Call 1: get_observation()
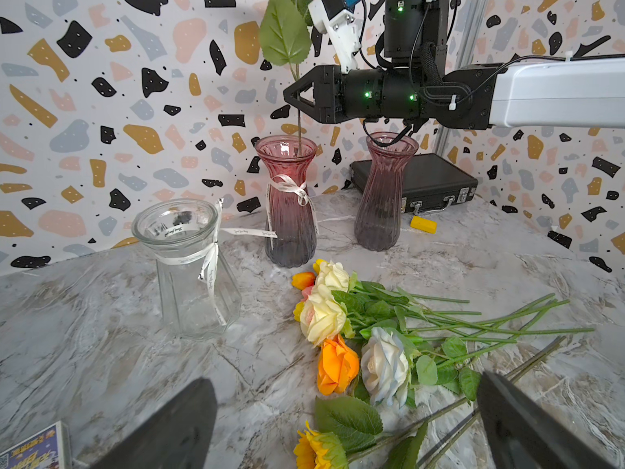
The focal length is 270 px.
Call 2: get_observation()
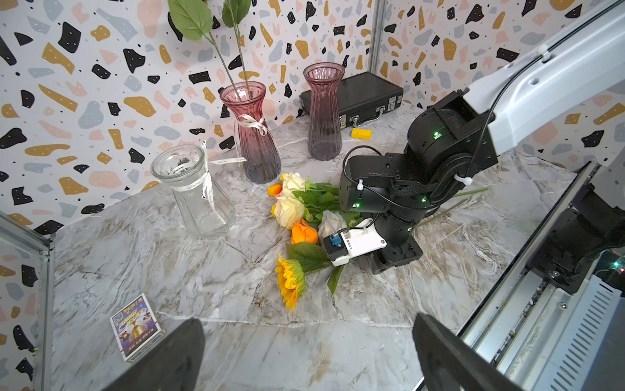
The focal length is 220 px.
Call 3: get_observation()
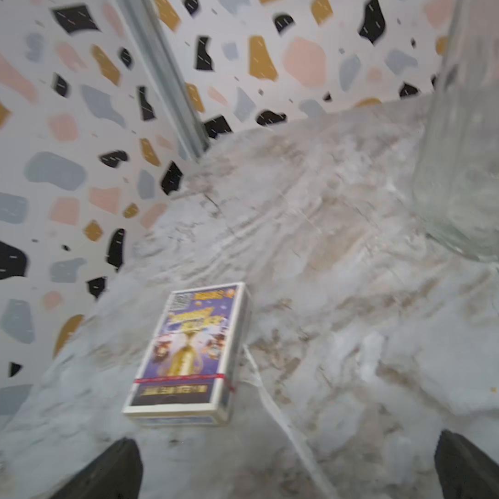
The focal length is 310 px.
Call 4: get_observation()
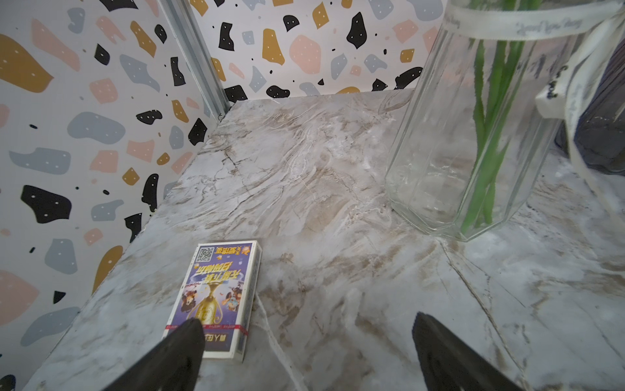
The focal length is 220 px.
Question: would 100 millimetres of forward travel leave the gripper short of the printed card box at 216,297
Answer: no

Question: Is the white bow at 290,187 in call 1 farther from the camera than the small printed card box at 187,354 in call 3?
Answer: yes

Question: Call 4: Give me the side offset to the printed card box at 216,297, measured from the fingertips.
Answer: left 73 millimetres

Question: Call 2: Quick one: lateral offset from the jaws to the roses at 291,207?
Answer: left 35 millimetres

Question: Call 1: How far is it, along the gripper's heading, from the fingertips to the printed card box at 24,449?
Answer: 103 millimetres

